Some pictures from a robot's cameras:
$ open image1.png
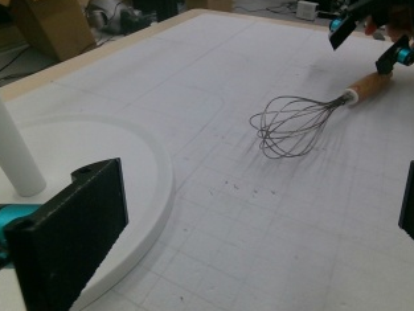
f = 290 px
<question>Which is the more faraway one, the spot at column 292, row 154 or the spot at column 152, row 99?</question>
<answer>the spot at column 152, row 99</answer>
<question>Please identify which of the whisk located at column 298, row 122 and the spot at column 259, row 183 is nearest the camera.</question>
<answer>the spot at column 259, row 183</answer>
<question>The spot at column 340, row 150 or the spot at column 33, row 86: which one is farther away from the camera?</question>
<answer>the spot at column 33, row 86</answer>
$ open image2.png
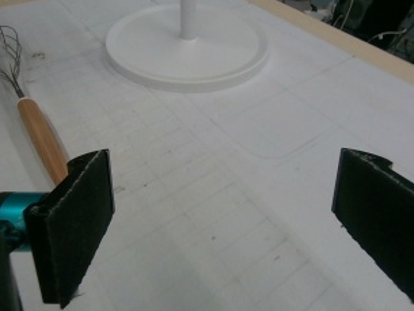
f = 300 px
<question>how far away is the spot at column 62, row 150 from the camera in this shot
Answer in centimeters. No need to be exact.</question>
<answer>about 25 cm</answer>
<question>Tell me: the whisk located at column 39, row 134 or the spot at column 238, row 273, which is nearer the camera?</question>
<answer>the spot at column 238, row 273</answer>
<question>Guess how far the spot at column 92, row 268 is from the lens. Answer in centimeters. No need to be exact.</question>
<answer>about 19 cm</answer>
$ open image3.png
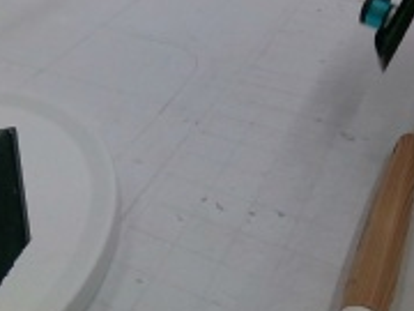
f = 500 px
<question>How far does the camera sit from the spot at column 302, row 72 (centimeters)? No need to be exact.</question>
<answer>about 34 cm</answer>
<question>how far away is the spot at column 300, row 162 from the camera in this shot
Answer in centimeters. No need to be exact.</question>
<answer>about 27 cm</answer>
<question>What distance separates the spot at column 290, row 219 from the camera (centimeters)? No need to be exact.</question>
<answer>about 24 cm</answer>
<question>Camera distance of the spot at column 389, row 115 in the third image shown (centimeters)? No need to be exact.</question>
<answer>about 30 cm</answer>
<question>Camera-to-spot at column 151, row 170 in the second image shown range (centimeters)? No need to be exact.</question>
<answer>about 24 cm</answer>
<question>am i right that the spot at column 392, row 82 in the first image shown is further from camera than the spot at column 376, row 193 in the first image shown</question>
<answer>yes</answer>
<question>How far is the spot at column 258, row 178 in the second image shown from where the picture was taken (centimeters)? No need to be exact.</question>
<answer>about 24 cm</answer>
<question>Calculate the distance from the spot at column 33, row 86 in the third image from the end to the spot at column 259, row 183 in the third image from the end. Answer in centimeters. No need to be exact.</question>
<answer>about 32 cm</answer>
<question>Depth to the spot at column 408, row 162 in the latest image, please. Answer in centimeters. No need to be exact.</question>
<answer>about 25 cm</answer>
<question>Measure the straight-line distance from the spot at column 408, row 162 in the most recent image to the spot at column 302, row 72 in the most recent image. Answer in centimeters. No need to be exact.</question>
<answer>about 12 cm</answer>
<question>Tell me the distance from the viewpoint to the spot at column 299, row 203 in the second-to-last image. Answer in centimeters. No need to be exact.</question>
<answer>about 23 cm</answer>
